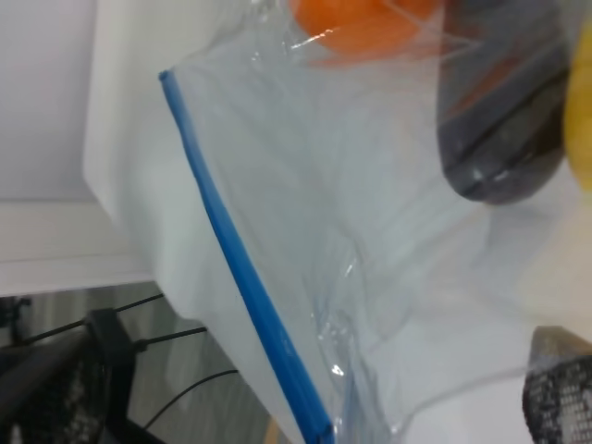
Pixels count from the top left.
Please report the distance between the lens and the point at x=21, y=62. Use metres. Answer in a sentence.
From where the picture was taken, the point at x=21, y=62 is about 0.845 metres away.
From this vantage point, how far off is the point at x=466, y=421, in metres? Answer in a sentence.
The range from the camera to the point at x=466, y=421 is 0.288 metres.
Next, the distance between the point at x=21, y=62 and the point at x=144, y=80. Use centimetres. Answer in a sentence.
From the point at x=21, y=62 to the point at x=144, y=80 it is 30.0 centimetres.
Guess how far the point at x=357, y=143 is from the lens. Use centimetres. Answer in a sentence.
The distance from the camera to the point at x=357, y=143 is 35.4 centimetres.
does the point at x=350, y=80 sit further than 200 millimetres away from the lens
yes
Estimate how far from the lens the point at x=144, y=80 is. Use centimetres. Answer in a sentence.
The point at x=144, y=80 has a depth from the camera of 66.8 centimetres.
